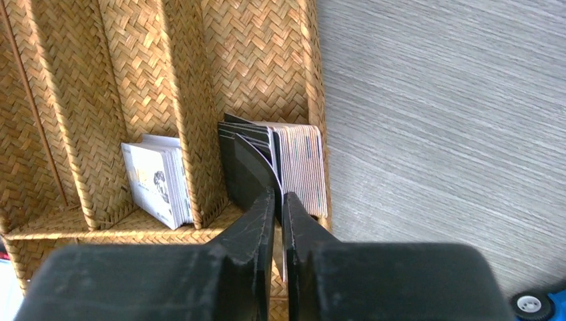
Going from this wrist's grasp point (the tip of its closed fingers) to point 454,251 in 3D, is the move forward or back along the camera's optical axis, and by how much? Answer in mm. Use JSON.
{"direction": "back", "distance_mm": 116}

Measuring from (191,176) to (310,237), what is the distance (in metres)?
0.13

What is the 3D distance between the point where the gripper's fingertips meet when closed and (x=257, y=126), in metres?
0.05

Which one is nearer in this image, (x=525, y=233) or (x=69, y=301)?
(x=69, y=301)

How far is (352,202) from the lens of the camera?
0.24m

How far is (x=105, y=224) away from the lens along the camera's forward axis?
22.5cm

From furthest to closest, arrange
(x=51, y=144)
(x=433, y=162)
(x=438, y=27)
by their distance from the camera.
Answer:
(x=51, y=144) > (x=433, y=162) > (x=438, y=27)

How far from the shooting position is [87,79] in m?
0.22

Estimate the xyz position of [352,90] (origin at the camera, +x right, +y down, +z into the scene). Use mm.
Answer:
(52, -54, 218)

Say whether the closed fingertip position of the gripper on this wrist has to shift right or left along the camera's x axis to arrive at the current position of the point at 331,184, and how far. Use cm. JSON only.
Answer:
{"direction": "right", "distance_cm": 4.2}

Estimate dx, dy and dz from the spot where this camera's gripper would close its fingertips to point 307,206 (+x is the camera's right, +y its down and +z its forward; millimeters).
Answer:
(17, 10, 26)

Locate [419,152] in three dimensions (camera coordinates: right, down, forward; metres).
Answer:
(0.104, -0.007, 0.222)

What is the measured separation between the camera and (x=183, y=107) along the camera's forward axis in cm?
18.5

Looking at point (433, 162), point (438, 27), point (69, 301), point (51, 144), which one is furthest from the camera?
point (51, 144)

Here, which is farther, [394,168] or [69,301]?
[394,168]

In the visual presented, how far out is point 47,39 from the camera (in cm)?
18.9

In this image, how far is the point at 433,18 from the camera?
0.650ft

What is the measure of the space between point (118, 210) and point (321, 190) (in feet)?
0.58

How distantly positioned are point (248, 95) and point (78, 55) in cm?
12.8

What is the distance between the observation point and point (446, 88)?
0.21 metres

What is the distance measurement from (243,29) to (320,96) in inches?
3.47

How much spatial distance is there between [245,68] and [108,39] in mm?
120

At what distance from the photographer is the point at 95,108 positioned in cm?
22.4

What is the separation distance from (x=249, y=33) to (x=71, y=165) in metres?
0.16

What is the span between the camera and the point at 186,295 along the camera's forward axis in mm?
31

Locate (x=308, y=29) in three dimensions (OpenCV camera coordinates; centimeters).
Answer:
(1.3, -7.2, 15.7)

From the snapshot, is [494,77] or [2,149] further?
[2,149]
